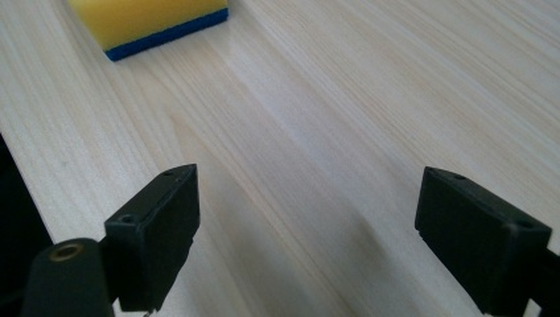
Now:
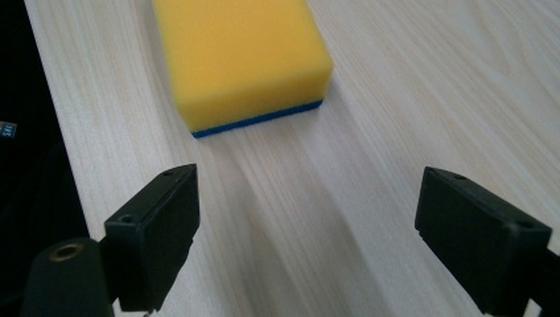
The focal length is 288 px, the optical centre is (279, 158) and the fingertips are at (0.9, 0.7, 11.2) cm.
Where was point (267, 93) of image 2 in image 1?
out of view
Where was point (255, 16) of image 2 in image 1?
out of view
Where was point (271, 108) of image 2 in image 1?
[177, 19]
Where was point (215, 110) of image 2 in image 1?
[120, 19]
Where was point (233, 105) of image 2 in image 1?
[136, 12]
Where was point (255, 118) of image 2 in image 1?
[165, 31]
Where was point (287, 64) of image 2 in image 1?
out of view
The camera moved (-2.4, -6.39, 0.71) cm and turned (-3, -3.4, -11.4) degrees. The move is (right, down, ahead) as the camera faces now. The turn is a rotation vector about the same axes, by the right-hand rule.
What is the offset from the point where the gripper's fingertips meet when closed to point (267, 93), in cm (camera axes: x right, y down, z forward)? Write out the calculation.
Match in image 1: out of view, so can't triangulate
Depth ≈ 12.6 cm
Right of the camera = (x − centre x) × depth ÷ focal length = (267 − 279) × 12.6 ÷ 288 = -0.5 cm
Down from the camera = (y − centre y) × depth ÷ focal length = (93 − 158) × 12.6 ÷ 288 = -2.8 cm
Offset = (right, down, depth) − fingertips = (-0.5, -2.8, 12.6) − (0.9, 0.7, 11.2) = (-1.4, -3.5, 1.4) cm
Between the fingers? no
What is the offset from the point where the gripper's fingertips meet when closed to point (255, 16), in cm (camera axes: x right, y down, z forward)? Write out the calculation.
Match in image 1: out of view, so can't triangulate
Depth ≈ 13.0 cm
Right of the camera = (x − centre x) × depth ÷ focal length = (255 − 279) × 13.0 ÷ 288 = -1.1 cm
Down from the camera = (y − centre y) × depth ÷ focal length = (16 − 158) × 13.0 ÷ 288 = -6.4 cm
Offset = (right, down, depth) − fingertips = (-1.1, -6.4, 13.0) − (0.9, 0.7, 11.2) = (-2.0, -7.1, 1.8) cm
Between the fingers? no
